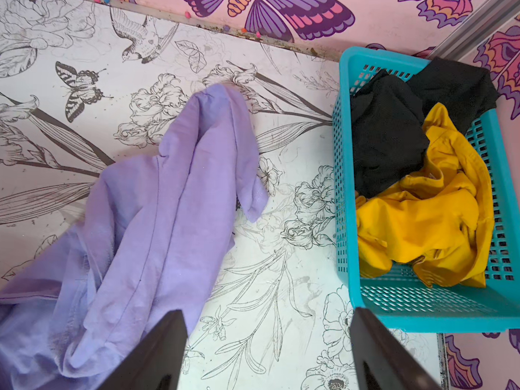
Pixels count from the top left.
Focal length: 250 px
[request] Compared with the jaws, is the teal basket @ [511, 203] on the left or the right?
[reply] right
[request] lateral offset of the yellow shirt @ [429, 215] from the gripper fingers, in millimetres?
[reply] 202 millimetres right
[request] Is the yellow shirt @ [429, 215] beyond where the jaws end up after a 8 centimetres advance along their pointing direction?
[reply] yes
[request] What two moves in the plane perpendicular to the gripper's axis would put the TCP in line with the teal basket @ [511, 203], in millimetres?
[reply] 340 millimetres right, then 93 millimetres down
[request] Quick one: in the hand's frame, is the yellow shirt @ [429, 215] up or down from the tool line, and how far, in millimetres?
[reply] 86 millimetres down
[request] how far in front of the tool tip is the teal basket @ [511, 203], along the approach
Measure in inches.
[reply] approximately 9.5 inches
